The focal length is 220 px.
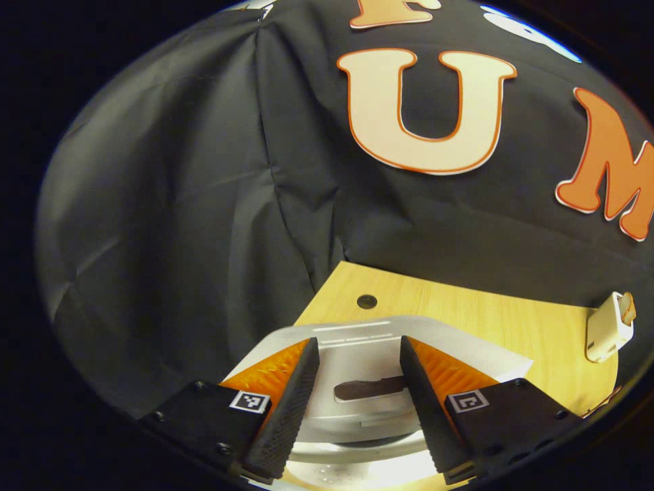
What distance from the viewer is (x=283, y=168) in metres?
0.467

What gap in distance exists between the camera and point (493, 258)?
1.001 ft

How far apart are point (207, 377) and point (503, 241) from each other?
87.5 cm

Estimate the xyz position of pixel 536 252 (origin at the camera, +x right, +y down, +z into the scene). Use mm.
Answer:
(361, 12, 248)

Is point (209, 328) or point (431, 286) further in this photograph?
point (209, 328)

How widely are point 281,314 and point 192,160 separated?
0.534 metres

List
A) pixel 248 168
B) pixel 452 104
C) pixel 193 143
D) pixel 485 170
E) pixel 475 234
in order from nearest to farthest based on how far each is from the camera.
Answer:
pixel 452 104 < pixel 485 170 < pixel 475 234 < pixel 193 143 < pixel 248 168

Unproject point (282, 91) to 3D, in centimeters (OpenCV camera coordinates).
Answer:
(-10.4, -34.9, 32.9)

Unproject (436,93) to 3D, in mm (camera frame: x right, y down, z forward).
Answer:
(135, -235, 195)

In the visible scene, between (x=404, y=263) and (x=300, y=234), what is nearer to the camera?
(x=404, y=263)

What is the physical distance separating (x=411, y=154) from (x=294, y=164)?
0.258 meters

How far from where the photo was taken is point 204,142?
1.266 ft

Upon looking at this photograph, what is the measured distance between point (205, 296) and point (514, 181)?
0.685 m

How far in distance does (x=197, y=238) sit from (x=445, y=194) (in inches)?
20.14

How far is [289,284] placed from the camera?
0.612 meters

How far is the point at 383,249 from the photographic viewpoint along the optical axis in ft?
1.426

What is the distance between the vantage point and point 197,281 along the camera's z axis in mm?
462

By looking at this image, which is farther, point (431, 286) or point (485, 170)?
point (431, 286)

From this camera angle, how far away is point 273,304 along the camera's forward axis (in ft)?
1.992

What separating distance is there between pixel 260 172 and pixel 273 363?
488 millimetres

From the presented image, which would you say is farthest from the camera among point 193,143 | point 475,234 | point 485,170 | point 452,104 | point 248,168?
point 248,168

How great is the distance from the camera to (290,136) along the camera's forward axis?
0.401m

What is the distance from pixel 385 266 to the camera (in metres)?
0.459
